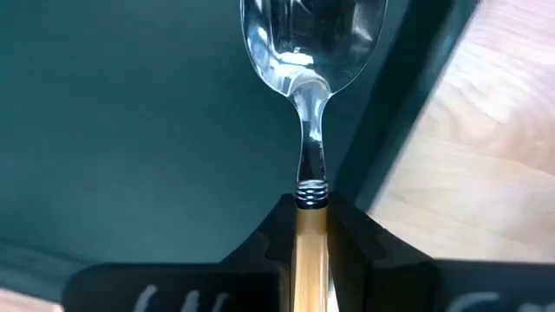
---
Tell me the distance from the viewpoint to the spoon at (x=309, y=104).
96mm.
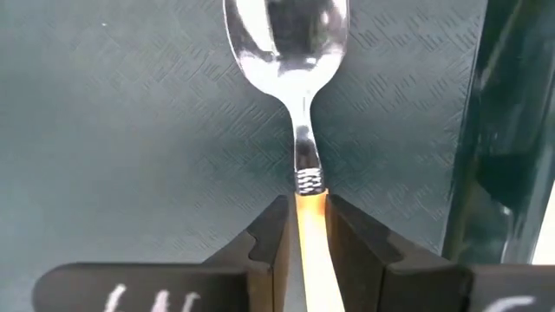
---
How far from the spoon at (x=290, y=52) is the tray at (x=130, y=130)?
70mm.
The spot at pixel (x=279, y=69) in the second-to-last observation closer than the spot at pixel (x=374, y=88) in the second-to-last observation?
Yes.
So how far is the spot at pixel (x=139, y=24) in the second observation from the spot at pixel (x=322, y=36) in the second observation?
65mm.
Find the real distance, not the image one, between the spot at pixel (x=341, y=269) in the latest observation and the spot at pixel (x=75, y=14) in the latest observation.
127mm.
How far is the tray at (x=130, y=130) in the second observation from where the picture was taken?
111mm.
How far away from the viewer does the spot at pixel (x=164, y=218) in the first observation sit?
175mm.
